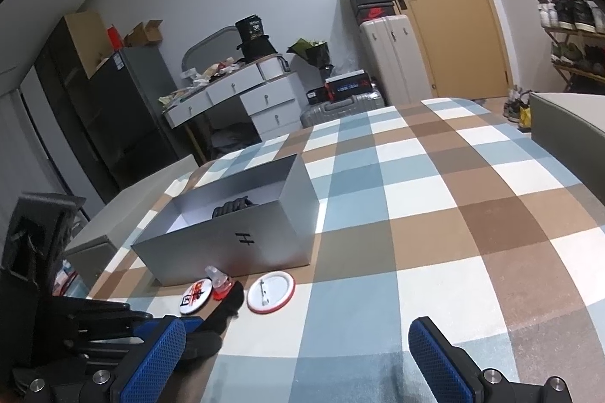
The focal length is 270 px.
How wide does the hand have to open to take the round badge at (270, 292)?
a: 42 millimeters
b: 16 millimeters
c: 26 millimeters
a: 42 millimeters
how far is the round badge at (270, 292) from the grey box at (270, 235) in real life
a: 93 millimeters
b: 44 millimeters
b: 44 millimeters
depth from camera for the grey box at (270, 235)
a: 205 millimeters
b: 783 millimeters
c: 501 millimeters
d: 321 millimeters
a: 205 millimeters
